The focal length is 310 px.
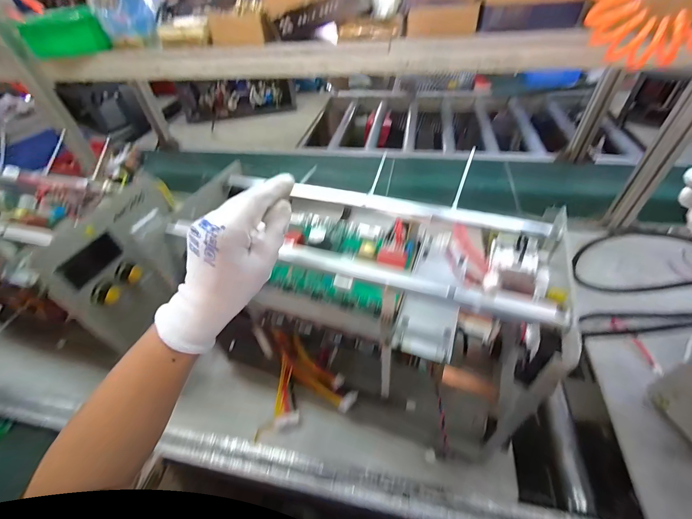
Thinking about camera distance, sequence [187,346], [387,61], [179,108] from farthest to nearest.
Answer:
[179,108], [387,61], [187,346]

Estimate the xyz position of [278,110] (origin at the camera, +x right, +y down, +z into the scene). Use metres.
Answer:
(-0.335, -0.737, 1.544)

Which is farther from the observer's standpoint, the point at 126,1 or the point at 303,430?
the point at 126,1

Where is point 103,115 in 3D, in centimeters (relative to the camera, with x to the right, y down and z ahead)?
(-120.0, -71.5, 155.3)

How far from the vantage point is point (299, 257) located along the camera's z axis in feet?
1.18

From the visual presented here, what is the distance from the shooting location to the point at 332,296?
1.214 ft

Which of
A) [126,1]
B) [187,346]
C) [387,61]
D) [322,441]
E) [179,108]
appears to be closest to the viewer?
[187,346]

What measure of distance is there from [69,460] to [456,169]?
3.881 ft

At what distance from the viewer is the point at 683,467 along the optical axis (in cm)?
43.4

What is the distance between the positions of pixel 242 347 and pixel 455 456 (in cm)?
40.2

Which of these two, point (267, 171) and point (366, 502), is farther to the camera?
point (267, 171)

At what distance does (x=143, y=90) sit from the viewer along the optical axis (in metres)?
1.21

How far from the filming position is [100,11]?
2.429ft

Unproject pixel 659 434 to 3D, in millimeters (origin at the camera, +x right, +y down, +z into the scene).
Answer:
(455, 253, 454)

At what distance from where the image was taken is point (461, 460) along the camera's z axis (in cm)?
45.5

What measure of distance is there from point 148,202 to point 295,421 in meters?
0.42

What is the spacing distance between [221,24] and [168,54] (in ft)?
0.52

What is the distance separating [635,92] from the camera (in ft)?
3.71

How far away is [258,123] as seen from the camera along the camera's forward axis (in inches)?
58.52

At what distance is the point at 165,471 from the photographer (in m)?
0.52

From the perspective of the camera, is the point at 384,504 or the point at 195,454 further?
the point at 195,454

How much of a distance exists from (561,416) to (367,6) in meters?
0.82

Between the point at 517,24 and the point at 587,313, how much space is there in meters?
0.58
